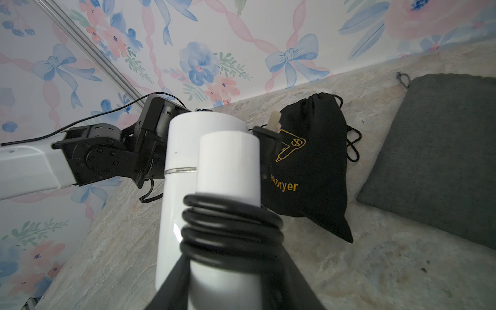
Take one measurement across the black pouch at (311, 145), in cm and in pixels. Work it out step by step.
Actual size: about 22.5 cm
Opposite edges: (306, 217), (316, 93)
Apparent size = sqrt((316 - 306)^2 + (217 - 93)^2) = 124 px
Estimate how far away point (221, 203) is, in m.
0.071
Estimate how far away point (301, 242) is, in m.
0.298
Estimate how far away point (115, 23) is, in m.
0.611
